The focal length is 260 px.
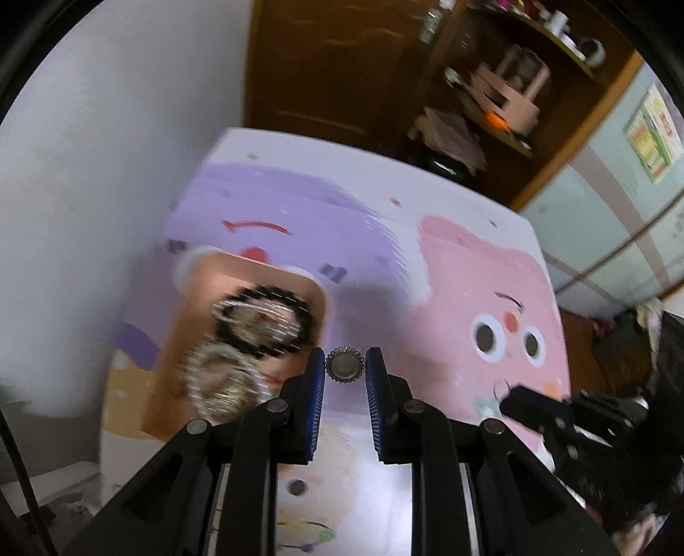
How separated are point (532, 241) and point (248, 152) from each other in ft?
1.923

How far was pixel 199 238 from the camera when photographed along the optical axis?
0.276m

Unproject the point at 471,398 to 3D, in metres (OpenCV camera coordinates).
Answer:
(0.158, 0.131, 0.271)

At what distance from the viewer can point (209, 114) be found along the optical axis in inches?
33.90

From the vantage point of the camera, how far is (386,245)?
33.6cm

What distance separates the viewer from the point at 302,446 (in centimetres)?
6.9

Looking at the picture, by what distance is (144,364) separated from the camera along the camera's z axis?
202mm

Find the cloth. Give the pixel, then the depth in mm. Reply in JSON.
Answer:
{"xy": [462, 274], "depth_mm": 351}

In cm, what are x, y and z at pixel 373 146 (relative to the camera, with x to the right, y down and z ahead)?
(19.2, -83.0, 134.9)

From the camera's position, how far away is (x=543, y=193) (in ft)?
2.305

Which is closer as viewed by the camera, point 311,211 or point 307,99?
point 311,211

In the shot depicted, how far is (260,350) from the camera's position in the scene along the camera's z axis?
0.718 ft

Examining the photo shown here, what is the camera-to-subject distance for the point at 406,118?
1150 mm

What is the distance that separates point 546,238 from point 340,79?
122.8cm

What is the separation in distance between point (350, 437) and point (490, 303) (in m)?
0.269

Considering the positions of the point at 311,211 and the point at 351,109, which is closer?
the point at 311,211

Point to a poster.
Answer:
(653, 128)

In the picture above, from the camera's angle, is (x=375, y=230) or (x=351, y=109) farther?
(x=351, y=109)

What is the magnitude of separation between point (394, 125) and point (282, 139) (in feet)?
3.622
